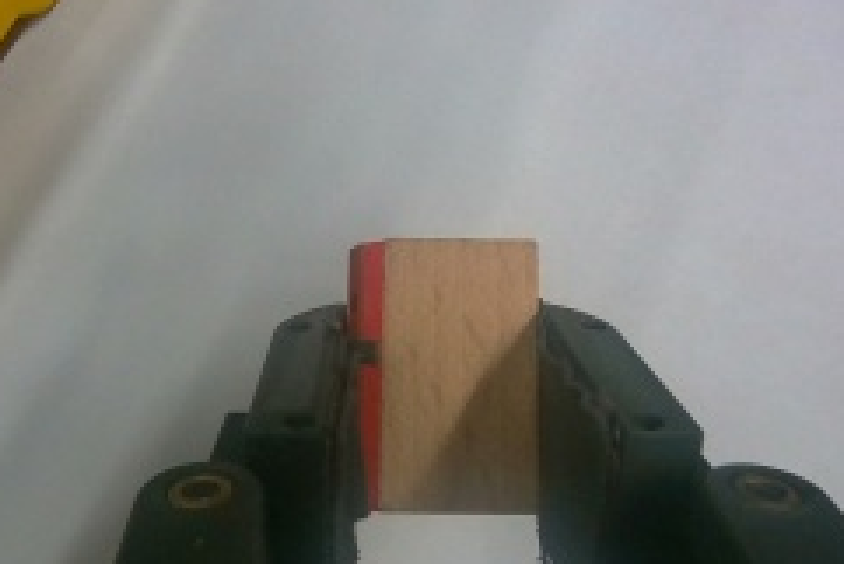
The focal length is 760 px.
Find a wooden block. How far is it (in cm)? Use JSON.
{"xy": [457, 348], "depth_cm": 8.6}
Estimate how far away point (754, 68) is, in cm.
20.8
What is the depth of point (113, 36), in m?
0.204
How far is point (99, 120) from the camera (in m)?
0.198
